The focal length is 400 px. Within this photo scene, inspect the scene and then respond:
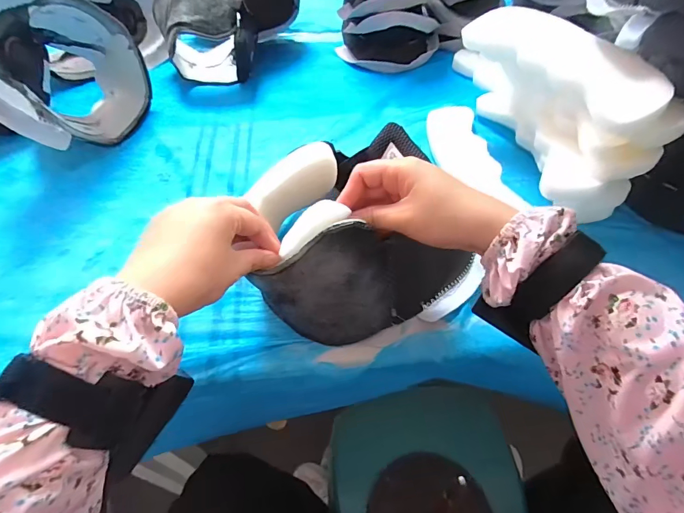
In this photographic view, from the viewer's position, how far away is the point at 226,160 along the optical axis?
57.1 cm

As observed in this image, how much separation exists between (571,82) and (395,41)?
1.166 ft

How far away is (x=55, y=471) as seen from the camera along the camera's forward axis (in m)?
0.186

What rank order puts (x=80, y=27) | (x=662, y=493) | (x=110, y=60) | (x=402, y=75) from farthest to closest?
(x=402, y=75) > (x=110, y=60) > (x=80, y=27) > (x=662, y=493)

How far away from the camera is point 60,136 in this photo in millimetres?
501

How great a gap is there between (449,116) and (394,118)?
82mm

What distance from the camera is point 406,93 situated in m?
0.653

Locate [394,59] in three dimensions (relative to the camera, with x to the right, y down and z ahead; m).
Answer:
(0.092, -0.343, 0.697)

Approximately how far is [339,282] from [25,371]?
0.214 metres

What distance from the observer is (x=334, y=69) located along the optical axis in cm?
71.5

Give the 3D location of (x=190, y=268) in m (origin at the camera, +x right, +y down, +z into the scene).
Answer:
(-0.092, 0.007, 0.244)

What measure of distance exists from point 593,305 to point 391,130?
0.719 ft

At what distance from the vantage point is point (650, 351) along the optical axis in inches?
8.89

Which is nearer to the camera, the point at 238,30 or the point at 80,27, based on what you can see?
the point at 80,27

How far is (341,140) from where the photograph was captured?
58.0 centimetres

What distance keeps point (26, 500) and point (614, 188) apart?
1.781 feet

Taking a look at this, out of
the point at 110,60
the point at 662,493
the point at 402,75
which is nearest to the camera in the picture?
the point at 662,493

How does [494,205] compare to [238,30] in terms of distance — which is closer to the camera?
[494,205]

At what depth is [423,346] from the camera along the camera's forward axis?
1.271 ft

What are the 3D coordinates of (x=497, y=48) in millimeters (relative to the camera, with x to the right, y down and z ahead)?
(188, -252, 485)

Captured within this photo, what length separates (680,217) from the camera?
44.0cm

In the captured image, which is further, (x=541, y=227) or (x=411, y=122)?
(x=411, y=122)

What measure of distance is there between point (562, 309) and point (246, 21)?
24.48 inches
